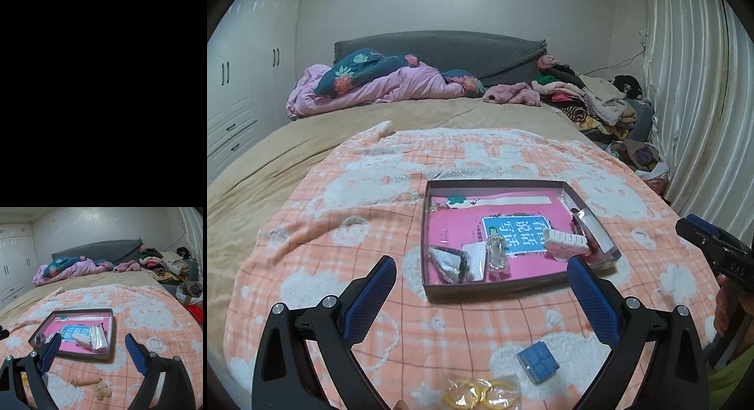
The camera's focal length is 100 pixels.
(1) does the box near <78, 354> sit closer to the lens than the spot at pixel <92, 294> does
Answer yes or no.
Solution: yes
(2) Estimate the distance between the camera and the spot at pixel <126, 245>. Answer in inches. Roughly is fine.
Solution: It's 64 in away.
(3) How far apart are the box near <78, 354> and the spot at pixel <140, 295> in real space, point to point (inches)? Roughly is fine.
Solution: 20 in or so.
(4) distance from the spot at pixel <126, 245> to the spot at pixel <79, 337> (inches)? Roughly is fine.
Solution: I get 79 in.
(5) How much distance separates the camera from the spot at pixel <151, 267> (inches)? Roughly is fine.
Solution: It's roughly 51 in from the lens.
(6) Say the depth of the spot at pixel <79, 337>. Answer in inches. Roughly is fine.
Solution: Somewhere near 11 in.
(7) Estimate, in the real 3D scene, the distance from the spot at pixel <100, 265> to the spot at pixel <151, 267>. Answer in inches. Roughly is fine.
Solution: I'd say 33 in.
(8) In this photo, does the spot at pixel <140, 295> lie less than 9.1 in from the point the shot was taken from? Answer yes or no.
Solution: no
